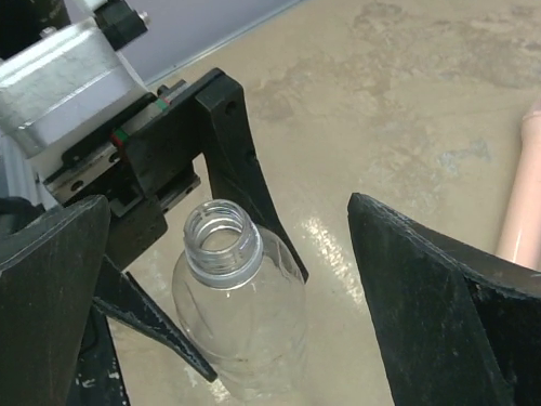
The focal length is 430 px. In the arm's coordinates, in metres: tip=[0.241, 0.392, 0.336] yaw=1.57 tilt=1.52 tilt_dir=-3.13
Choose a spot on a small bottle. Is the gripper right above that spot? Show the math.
Small bottle: at (237, 287)
Spot straight below the gripper: (239, 227)
Gap right in the picture ≈ -0.007 m
Gap up in the picture ≈ -0.015 m
Picture right, in the arm's axes = (cos(yaw), sin(yaw)) = (cos(1.57), sin(1.57)) = (0.001, 1.000)
Picture up, in the arm's axes = (-sin(yaw), cos(yaw)) = (-1.000, 0.001)
Move = gap right · picture right + gap up · picture up = -0.007 · (0.001, 1.000) + (-0.015) · (-1.000, 0.001) = (0.015, -0.007) m
New position = tip + move = (0.241, 0.392) + (0.015, -0.007) = (0.256, 0.385) m
Distance to move = √(0.015² + (-0.007)²) = 0.017 m
Lined up (within 0.02 m)? 0.017 < 0.02, so yes
